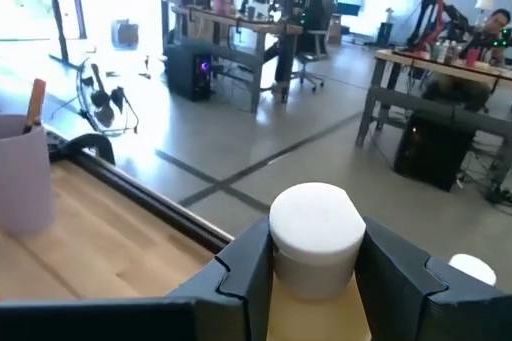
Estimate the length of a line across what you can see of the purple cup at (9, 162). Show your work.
Physical span ~ 14.3 cm
Edges: (3, 115), (19, 234)
Span in pixels = sqrt((19 - 3)**2 + (234 - 115)**2) = 120 px
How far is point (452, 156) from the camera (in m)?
2.328
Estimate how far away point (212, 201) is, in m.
1.940
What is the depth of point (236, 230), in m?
1.746
